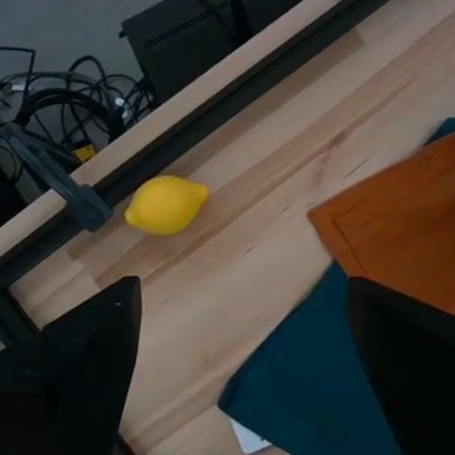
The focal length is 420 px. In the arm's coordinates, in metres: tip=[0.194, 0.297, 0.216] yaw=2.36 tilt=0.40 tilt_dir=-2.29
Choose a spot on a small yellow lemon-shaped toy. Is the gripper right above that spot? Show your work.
Small yellow lemon-shaped toy: pixel (170, 198)
Where the gripper would land: (229, 267)
Gap right in the image: about -0.043 m
Gap up in the image: about 0.050 m
Image right, in the arm's axes = (cos(yaw), sin(yaw)) = (cos(2.36), sin(2.36)) = (-0.710, 0.704)
Image up, in the arm's axes = (-sin(yaw), cos(yaw)) = (-0.704, -0.710)
Move = gap right * image right + gap up * image up = -0.043 * (-0.710, 0.704) + 0.050 * (-0.704, -0.710) = (-0.005, -0.066) m
New position = tip + move = (0.194, 0.297) + (-0.005, -0.066) = (0.189, 0.231) m
Distance to move = sqrt((-0.005)^2 + (-0.066)^2) = 0.066 m
Lined up (within 0.02 m)? 0.066 >= 0.02, so no
